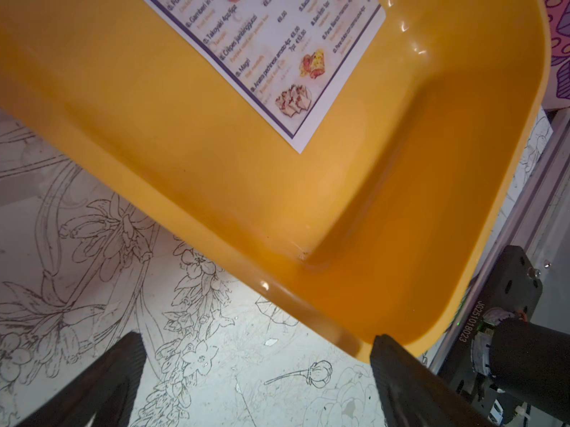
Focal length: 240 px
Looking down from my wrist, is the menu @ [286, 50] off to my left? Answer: No.
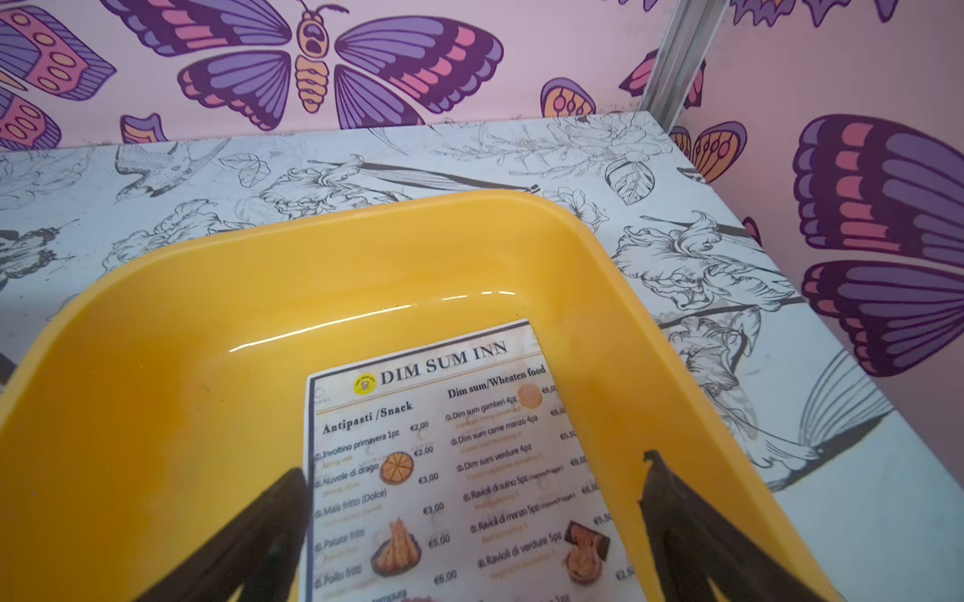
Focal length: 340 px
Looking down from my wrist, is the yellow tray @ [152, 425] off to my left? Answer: Yes.
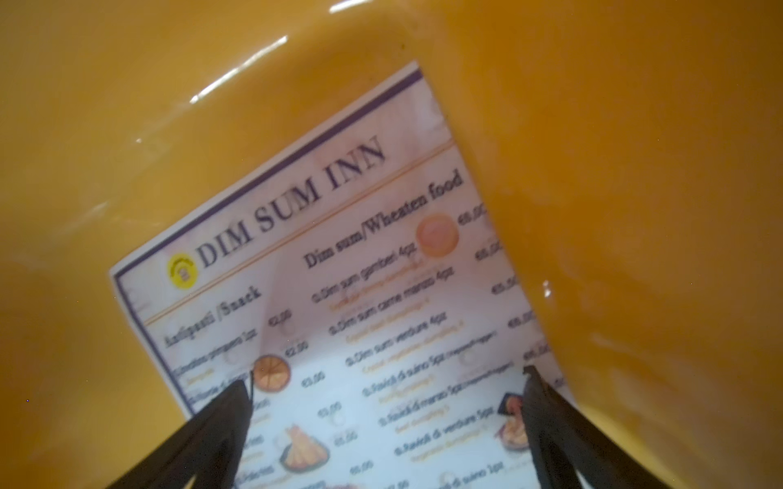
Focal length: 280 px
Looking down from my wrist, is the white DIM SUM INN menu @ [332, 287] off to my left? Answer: Yes.
